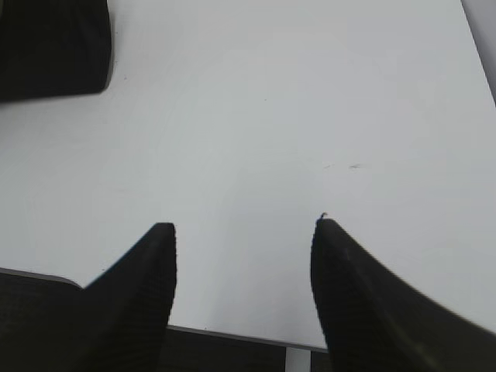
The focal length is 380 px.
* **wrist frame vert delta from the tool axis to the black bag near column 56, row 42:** up by 34 mm
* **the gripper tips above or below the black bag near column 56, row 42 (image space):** below
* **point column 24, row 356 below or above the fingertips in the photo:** below
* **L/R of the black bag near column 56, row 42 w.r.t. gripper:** left
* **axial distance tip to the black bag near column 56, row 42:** 300 mm
